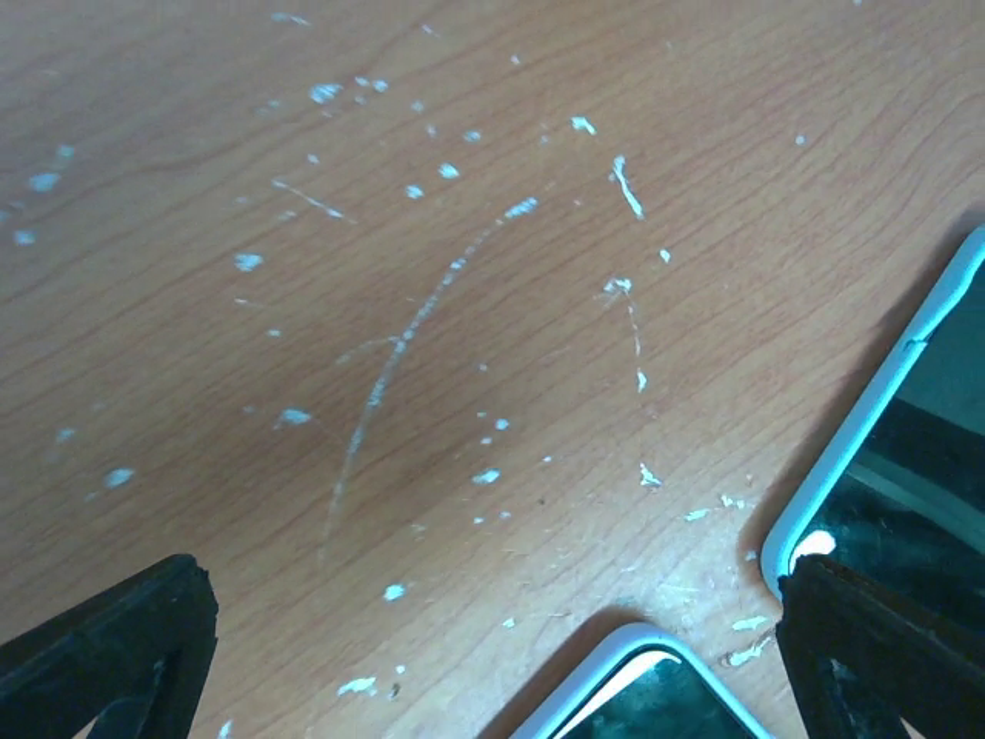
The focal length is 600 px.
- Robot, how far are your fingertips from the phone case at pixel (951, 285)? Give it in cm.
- 18.4 centimetres
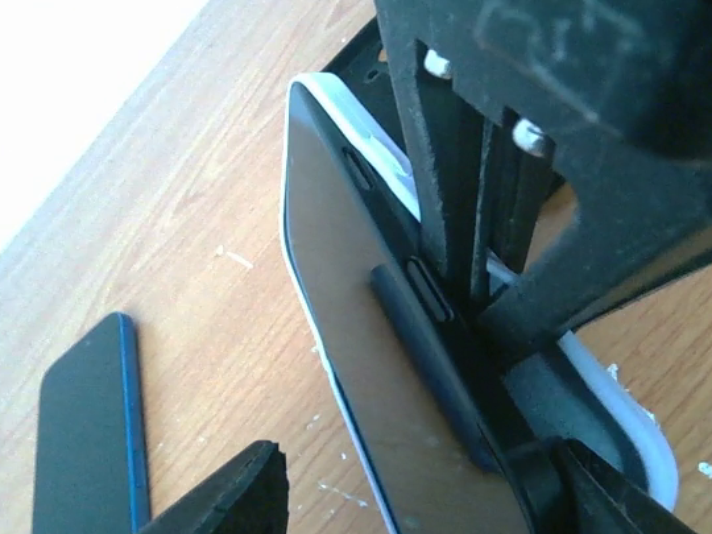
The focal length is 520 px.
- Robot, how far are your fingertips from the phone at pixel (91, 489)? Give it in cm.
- 20.3 centimetres
